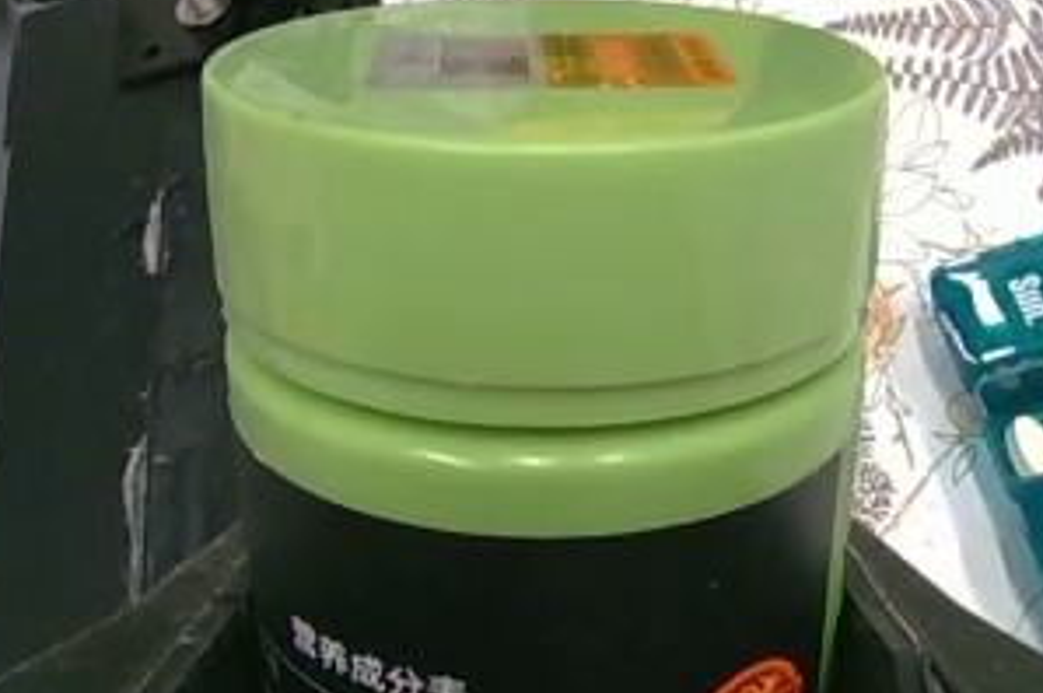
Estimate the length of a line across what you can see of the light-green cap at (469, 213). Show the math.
Actual span ≈ 4.5 cm
Endpoints: (211, 213), (876, 213)
Apparent span = 876 - 211 = 665 px
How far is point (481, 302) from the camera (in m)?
0.08
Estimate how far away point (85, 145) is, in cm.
45.1
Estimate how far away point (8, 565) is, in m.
0.37
